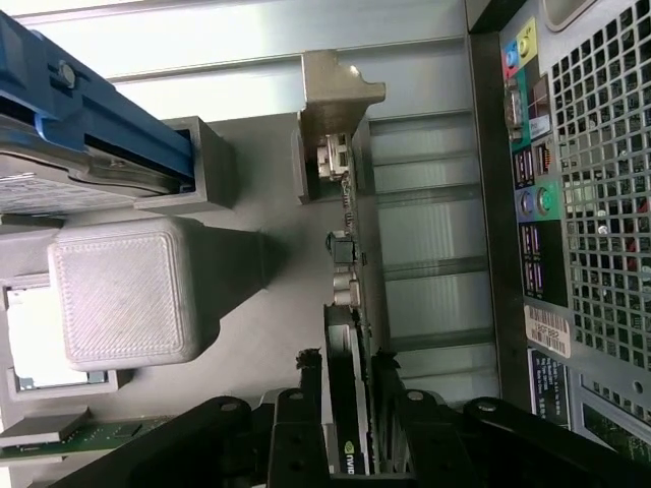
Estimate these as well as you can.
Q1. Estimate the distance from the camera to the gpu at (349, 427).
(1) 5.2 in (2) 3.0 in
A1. (1)

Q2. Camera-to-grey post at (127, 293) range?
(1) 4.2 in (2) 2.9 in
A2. (2)

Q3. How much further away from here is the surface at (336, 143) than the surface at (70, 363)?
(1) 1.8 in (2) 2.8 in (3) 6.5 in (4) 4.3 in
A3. (2)

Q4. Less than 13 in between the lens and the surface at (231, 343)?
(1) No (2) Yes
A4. (2)

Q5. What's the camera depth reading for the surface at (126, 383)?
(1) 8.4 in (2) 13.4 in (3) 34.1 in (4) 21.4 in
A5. (1)

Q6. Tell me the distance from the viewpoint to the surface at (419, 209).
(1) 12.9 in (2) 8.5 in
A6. (2)

